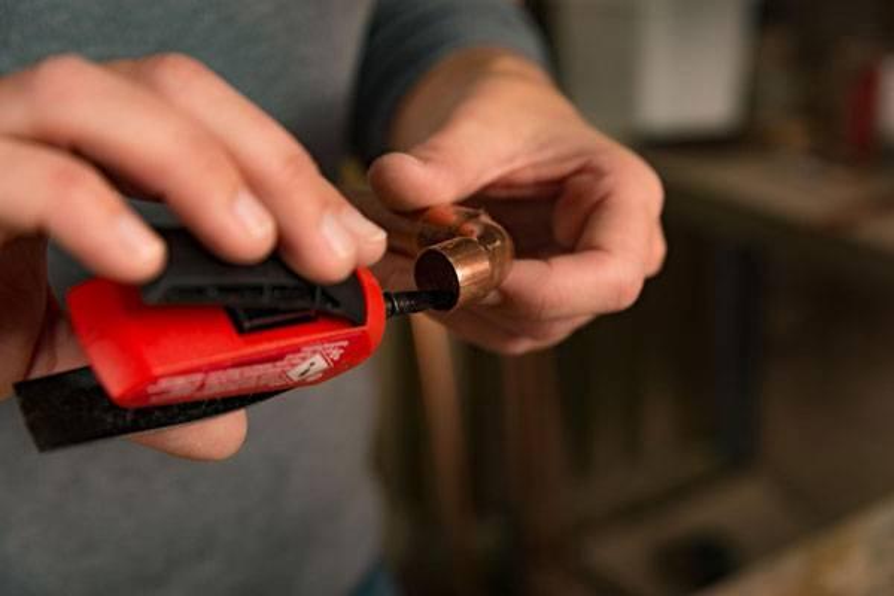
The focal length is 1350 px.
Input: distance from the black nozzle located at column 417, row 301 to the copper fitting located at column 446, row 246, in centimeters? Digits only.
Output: 1.7
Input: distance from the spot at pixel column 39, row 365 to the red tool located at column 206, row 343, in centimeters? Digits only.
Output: 6.8
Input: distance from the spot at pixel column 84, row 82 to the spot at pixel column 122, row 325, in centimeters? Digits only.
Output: 5.2
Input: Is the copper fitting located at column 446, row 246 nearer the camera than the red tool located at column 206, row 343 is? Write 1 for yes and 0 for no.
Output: 0
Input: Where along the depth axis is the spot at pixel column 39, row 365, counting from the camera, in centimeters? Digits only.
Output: 33.9
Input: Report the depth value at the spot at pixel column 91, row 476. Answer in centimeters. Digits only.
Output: 41.8
